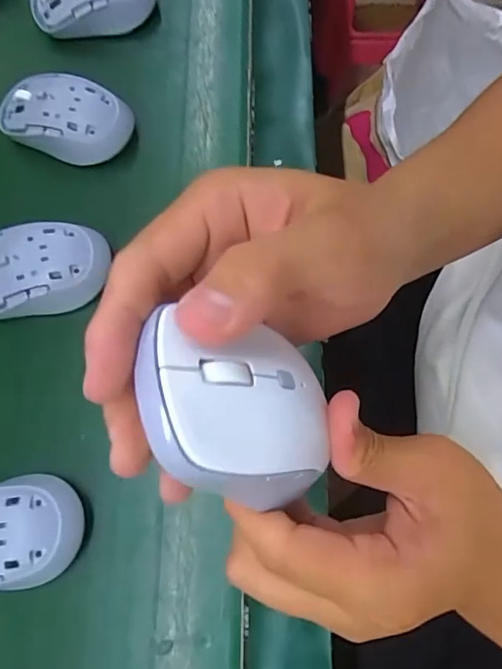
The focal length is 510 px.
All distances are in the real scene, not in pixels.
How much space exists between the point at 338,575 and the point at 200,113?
14.54 inches

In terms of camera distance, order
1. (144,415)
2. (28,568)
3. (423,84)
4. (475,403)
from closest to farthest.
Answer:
(144,415) < (28,568) < (475,403) < (423,84)

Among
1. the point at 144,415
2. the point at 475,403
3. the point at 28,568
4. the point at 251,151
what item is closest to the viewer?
the point at 144,415

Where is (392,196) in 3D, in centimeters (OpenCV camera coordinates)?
(5.9, -5.7, 20.5)

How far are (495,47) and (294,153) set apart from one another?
0.51 meters

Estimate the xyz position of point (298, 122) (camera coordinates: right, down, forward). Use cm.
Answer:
(4.1, -17.5, 41.8)

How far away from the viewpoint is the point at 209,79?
0.43 m

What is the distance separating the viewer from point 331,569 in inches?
6.82

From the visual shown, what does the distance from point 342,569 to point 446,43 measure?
790mm

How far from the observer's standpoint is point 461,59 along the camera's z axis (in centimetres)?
72.6

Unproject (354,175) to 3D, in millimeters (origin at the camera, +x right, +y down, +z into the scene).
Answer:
(140, -214, 673)

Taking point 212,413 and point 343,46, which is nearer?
point 212,413

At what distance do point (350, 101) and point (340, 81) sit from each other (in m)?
0.45

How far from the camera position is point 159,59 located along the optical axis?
1.434 feet

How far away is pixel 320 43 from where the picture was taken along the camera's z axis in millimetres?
1096

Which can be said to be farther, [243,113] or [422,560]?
[243,113]

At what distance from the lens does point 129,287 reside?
15.7cm

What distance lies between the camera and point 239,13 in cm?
45.9

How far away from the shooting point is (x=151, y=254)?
0.16 metres

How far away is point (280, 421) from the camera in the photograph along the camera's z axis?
0.16 meters

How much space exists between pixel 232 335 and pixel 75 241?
256 millimetres

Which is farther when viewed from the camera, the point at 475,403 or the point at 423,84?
the point at 423,84

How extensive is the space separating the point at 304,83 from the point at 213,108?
0.260ft
